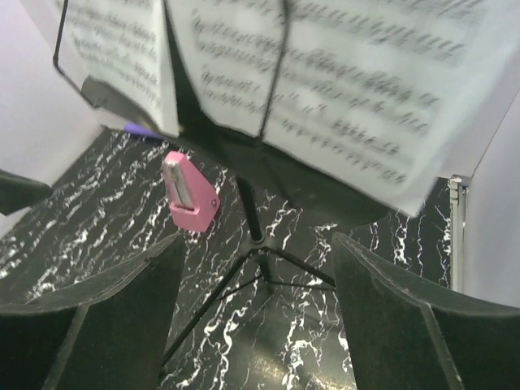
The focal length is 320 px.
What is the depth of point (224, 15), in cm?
20.8
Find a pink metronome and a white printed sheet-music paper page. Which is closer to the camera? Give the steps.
Pink metronome: at (193, 201), depth ≈ 74.1 cm
White printed sheet-music paper page: at (385, 79), depth ≈ 16.9 cm
Compare the depths: 16.9 < 74.1
Closer to the camera: white printed sheet-music paper page
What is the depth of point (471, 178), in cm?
79.2
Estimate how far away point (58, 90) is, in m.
0.992
